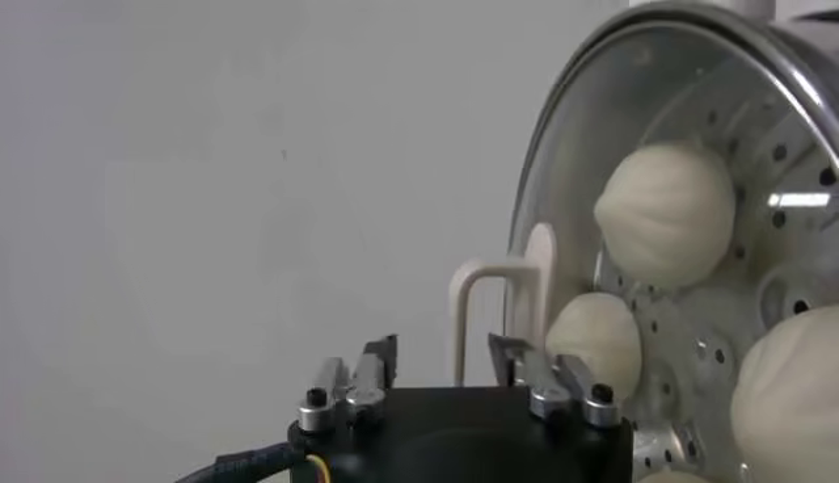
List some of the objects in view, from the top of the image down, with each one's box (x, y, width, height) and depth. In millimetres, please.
1. metal steamer pot: [510, 3, 329, 480]; 197 mm
2. white steamed bun: [594, 144, 141, 143]; 214 mm
3. white steamed bun: [545, 293, 97, 107]; 288 mm
4. white steamed bun: [732, 306, 107, 177]; 130 mm

